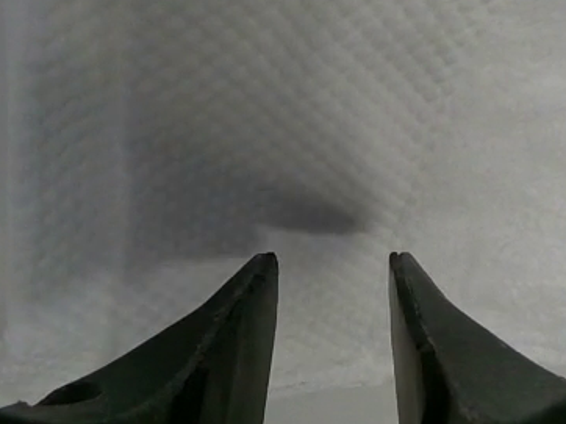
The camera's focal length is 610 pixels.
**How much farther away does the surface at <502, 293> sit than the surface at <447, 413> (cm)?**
by 17.2 centimeters

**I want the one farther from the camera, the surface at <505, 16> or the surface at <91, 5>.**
Probably the surface at <505, 16>.

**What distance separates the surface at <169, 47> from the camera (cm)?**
About 13.8 centimeters.

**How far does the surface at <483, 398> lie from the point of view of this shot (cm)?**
It's 6.6 centimeters away.

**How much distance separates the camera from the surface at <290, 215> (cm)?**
Maybe 17.9 centimeters.

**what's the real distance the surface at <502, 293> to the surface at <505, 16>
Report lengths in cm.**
Roughly 11.4 centimeters.

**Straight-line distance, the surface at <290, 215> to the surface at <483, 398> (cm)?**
Just about 11.6 centimeters.

